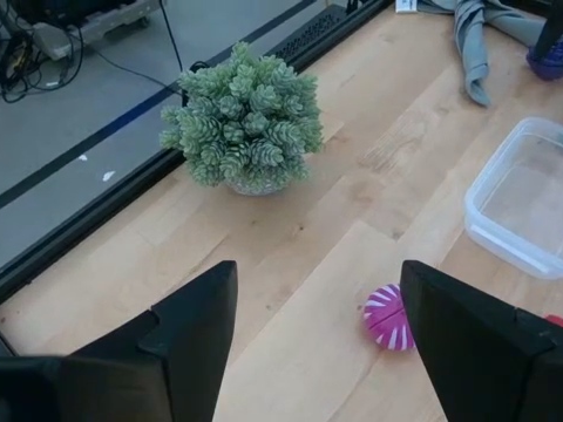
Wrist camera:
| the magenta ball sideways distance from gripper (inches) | 2.7 right |
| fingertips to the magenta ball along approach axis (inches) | 6.4 |
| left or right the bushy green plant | left |
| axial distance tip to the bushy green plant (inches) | 9.2 |
